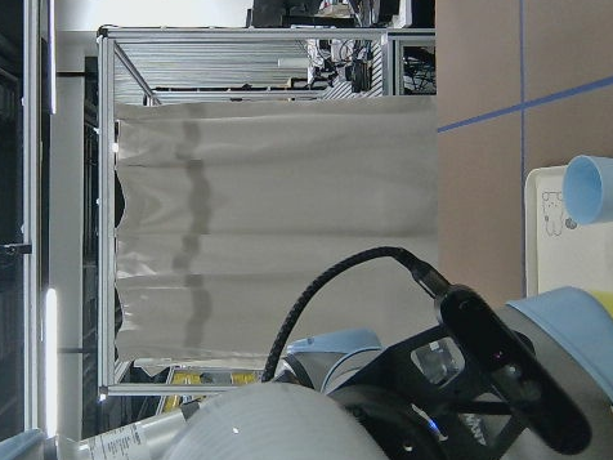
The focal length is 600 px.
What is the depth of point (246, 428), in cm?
24.7
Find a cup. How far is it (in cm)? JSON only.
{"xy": [602, 187], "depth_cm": 61.3}
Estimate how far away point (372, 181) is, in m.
1.937
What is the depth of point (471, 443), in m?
0.306
